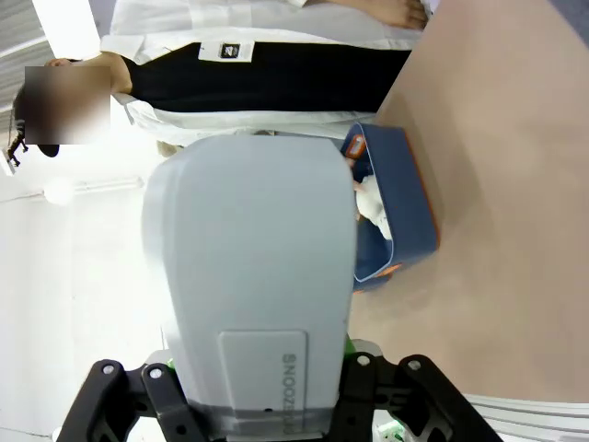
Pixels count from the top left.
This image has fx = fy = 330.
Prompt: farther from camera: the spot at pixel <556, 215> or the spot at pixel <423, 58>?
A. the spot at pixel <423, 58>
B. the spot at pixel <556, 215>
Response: A

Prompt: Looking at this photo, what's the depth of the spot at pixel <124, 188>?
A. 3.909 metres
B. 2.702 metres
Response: A

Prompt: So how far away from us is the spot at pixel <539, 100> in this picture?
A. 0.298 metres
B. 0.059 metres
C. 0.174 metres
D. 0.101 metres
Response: A

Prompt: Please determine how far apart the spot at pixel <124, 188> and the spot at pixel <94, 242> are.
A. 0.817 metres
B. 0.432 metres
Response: A

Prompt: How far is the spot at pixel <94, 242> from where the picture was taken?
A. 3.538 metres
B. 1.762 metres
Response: A

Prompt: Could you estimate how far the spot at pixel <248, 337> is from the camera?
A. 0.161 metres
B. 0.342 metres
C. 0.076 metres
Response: C

